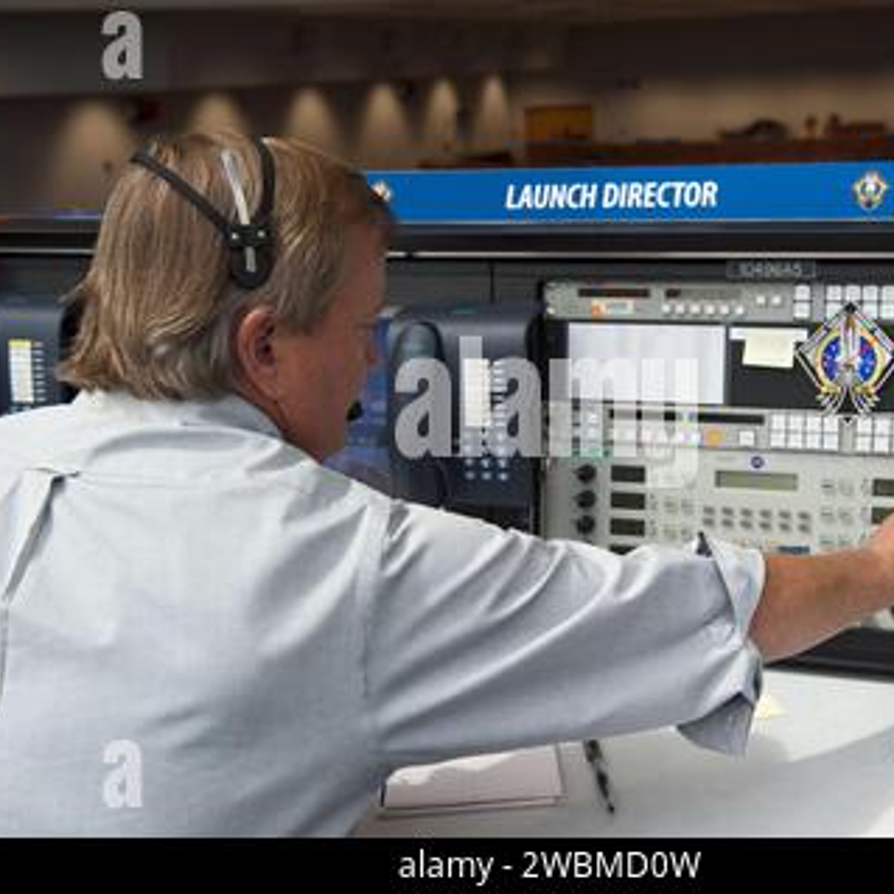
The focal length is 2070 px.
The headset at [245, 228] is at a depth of 153 cm.
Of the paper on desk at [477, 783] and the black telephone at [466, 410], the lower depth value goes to the paper on desk.
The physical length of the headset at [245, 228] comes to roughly 25 cm.
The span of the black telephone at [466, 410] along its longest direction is 21 cm.
